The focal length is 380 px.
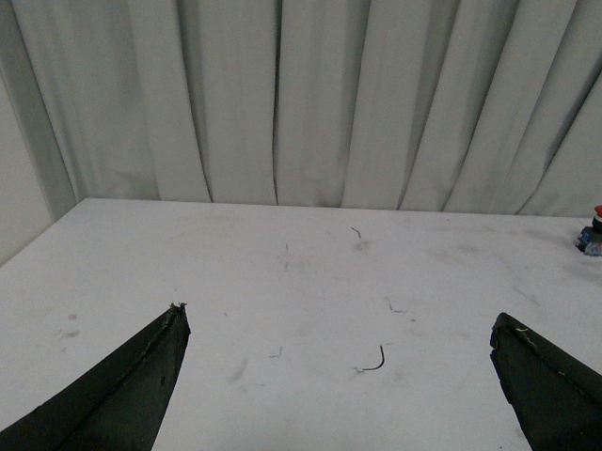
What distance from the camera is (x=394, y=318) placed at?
46.6 centimetres

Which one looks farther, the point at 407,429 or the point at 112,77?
the point at 112,77

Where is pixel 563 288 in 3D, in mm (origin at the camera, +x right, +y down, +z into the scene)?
(374, 84, 530)

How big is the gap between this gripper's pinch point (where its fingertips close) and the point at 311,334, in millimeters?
352

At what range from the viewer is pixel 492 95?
1.825 feet

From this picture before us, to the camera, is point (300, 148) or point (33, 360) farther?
point (300, 148)

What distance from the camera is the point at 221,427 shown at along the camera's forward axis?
13.33 inches

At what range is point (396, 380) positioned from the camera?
389 millimetres

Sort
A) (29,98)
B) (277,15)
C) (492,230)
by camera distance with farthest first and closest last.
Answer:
1. (492,230)
2. (29,98)
3. (277,15)

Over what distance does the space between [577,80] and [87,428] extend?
2.284ft

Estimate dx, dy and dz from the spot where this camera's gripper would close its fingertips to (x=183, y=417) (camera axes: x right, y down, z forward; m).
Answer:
(-0.118, 0.152, 0.242)

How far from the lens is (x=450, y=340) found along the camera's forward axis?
1.437ft

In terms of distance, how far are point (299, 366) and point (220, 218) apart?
1.118 feet

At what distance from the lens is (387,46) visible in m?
0.523

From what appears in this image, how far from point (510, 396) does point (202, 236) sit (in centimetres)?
56.1

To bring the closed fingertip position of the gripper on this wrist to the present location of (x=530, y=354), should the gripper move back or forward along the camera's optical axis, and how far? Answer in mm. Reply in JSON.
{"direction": "back", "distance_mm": 18}

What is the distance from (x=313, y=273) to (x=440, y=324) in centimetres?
18.0

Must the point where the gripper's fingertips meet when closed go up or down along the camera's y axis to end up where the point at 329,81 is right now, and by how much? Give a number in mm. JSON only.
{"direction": "up", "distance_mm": 244}

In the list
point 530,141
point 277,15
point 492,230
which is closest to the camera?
point 277,15

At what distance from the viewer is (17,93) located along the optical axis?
53.6 centimetres

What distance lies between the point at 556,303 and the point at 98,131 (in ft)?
2.417

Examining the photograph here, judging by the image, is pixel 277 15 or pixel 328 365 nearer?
pixel 328 365

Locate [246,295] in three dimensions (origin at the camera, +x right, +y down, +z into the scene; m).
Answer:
(-0.072, 0.085, 0.492)

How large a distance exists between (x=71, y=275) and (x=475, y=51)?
0.649m

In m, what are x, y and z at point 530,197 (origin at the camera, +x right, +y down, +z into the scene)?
(0.419, -0.060, 0.682)

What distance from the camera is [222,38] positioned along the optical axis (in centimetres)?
52.2

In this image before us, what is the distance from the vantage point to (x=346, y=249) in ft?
1.948
